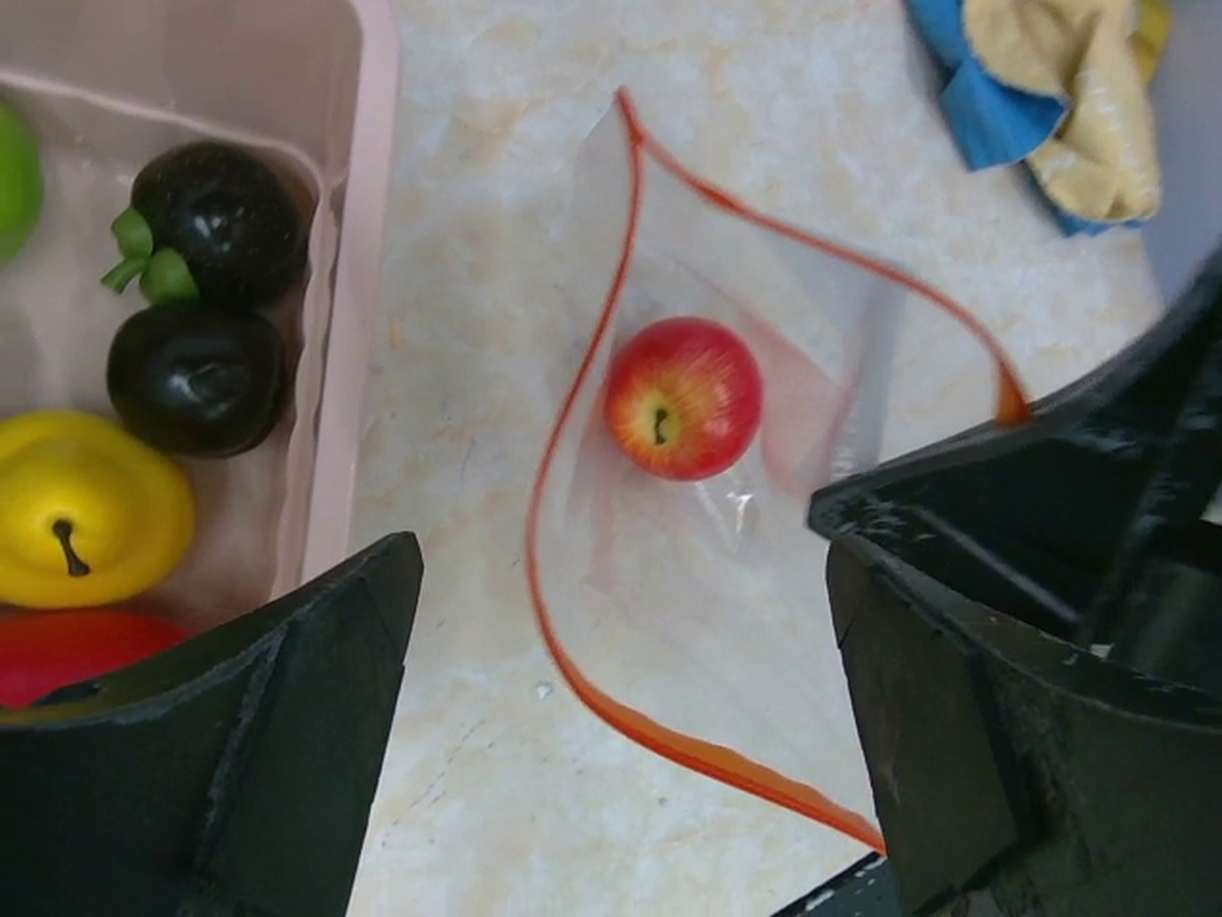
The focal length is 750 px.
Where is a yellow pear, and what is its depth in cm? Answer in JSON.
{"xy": [86, 507], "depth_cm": 22.8}
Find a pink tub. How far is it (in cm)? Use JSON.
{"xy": [373, 230], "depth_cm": 21.7}
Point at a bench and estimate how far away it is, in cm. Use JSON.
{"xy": [459, 765], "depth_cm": 34.8}
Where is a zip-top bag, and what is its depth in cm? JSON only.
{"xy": [802, 344], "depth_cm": 45.7}
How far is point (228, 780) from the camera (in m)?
0.08
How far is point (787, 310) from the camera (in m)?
0.46
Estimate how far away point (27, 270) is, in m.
0.30
